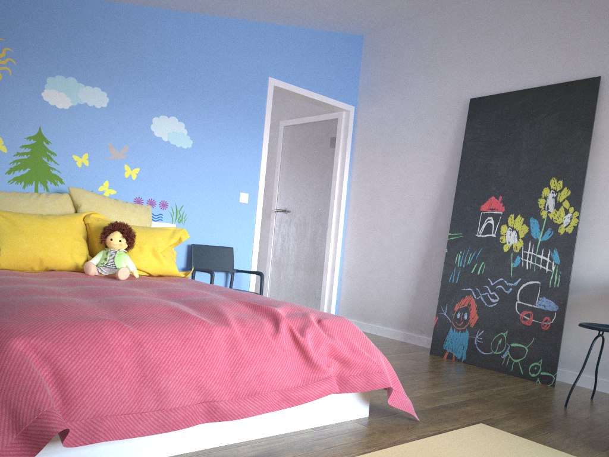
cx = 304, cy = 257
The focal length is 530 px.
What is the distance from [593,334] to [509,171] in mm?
1246

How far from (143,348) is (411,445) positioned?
1.08 meters

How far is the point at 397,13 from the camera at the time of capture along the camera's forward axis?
14.5ft

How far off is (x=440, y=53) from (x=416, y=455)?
11.6 feet

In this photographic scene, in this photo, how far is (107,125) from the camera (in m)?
3.62

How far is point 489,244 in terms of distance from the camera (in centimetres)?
381

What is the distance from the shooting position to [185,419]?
5.50 ft

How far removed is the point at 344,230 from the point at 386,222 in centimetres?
54

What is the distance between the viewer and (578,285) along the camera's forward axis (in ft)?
11.4

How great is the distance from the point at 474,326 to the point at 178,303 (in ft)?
7.91

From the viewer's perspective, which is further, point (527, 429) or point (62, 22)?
point (62, 22)

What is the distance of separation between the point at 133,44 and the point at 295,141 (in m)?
2.21

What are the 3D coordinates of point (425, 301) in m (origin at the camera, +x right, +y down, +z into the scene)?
(1.01, 0.37, 4.39)

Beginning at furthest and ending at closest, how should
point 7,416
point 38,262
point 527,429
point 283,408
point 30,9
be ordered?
point 30,9 → point 38,262 → point 527,429 → point 283,408 → point 7,416

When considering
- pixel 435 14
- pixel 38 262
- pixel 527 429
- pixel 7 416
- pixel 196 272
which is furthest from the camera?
pixel 435 14

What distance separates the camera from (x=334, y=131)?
5.19m

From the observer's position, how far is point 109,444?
1.61 m

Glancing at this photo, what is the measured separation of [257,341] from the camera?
6.39 ft

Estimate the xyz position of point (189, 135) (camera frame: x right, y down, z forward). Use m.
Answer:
(-0.88, -0.93, 4.02)

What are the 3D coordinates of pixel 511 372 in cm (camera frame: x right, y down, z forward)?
(139, 77, 355)

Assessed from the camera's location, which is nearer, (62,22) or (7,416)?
(7,416)

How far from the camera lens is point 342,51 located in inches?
195

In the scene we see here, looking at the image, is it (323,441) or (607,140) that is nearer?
(323,441)
